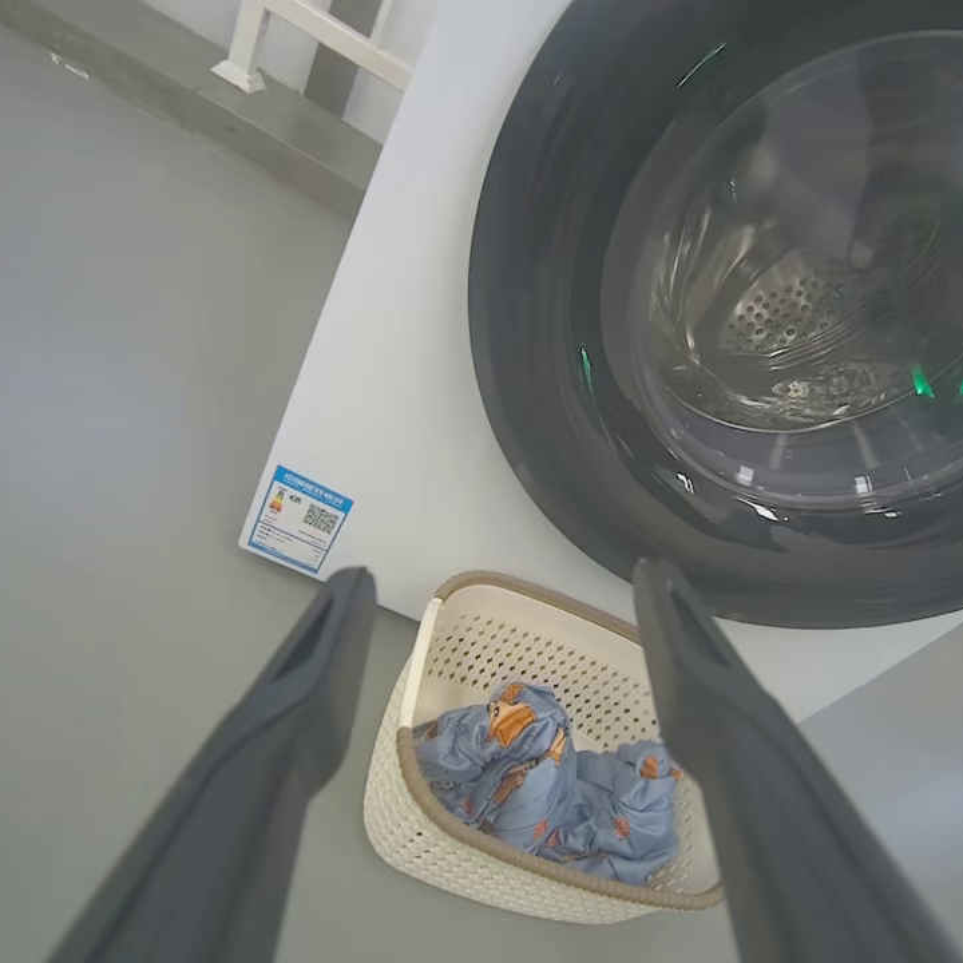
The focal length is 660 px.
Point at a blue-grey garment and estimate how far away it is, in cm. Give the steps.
Pixel: (573, 804)
Edges: (434, 722), (674, 833)
Span in the image = √((674 - 434)² + (833 - 722)²) = 264 px
Physical span ≈ 19.5 cm
Distance from the camera = focal length × physical span / span in the image = 660 × 19.5 / 264 = 48.8 cm
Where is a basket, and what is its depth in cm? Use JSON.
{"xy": [502, 633], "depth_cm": 57.1}
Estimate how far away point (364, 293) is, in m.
0.412
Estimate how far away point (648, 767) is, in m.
0.501
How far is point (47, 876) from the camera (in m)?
0.369
